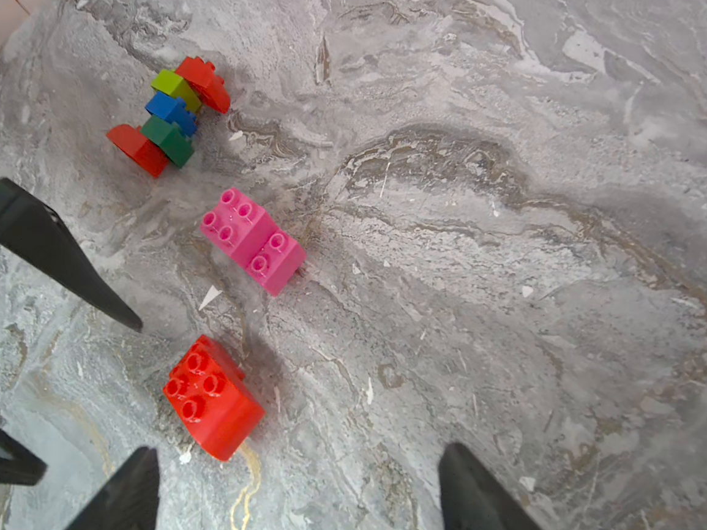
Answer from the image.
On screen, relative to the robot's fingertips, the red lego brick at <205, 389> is higher.
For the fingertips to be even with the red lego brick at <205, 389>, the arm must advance 9.8 centimetres.
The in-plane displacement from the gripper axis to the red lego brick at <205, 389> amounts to 5.3 centimetres to the left and 7.7 centimetres down.
